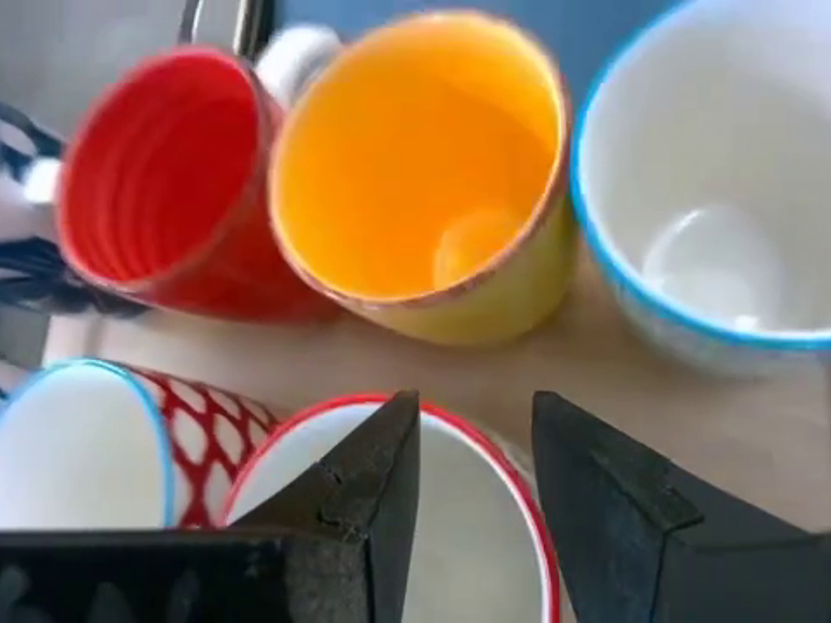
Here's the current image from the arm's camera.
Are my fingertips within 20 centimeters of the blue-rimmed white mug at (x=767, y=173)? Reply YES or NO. YES
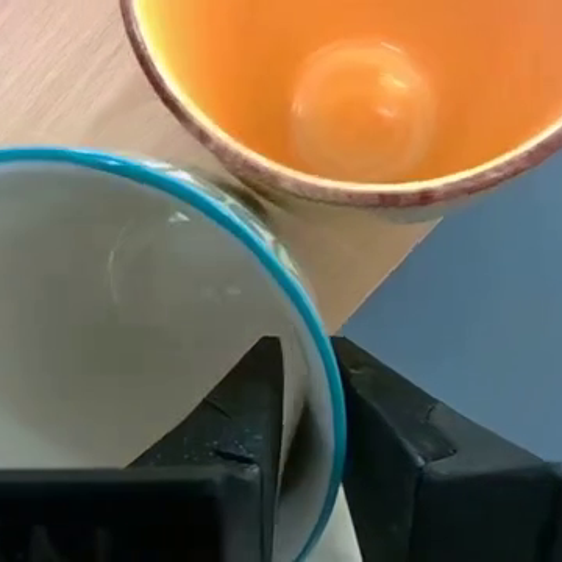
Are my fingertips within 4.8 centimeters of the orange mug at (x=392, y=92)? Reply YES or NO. NO
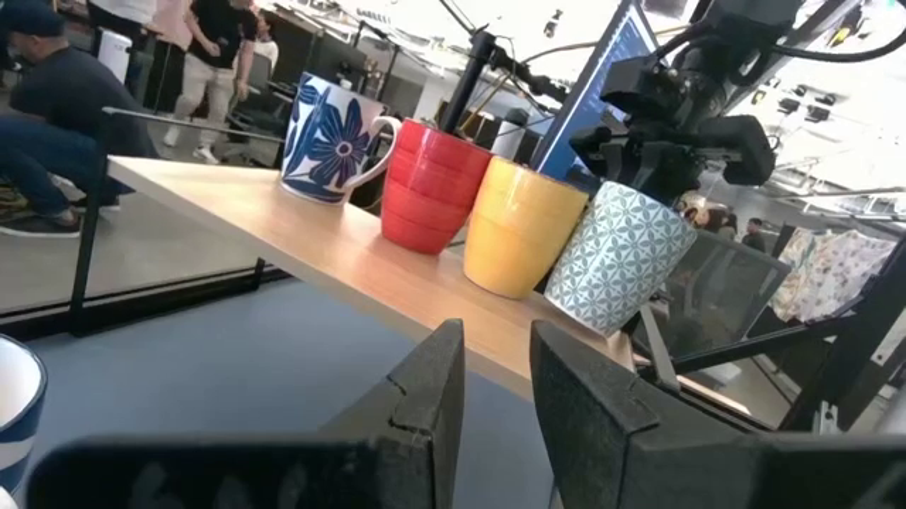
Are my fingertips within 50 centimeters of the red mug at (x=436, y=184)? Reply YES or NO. YES
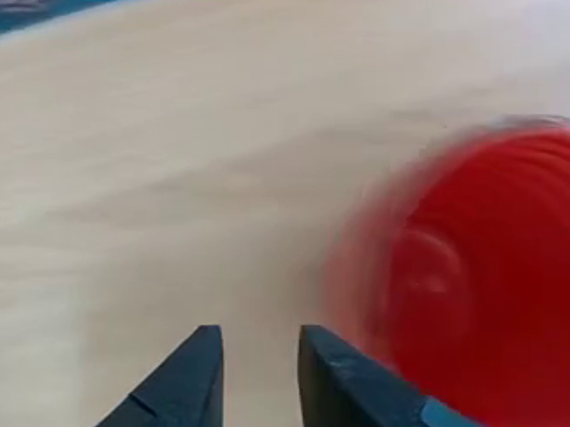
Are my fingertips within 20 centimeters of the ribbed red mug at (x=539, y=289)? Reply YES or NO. YES
